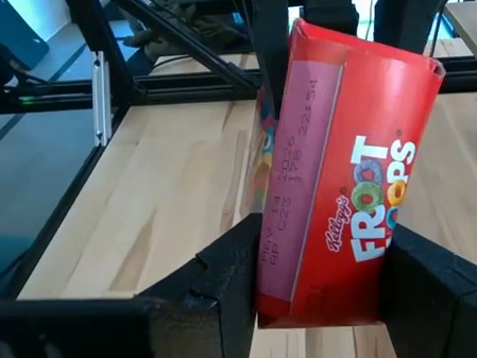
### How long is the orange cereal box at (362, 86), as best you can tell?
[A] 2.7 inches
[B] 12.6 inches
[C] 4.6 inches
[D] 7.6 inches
A

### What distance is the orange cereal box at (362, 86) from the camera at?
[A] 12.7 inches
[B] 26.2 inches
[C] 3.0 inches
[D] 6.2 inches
C

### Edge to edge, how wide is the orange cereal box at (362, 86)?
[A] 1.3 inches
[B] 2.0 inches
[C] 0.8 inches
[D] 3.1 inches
A

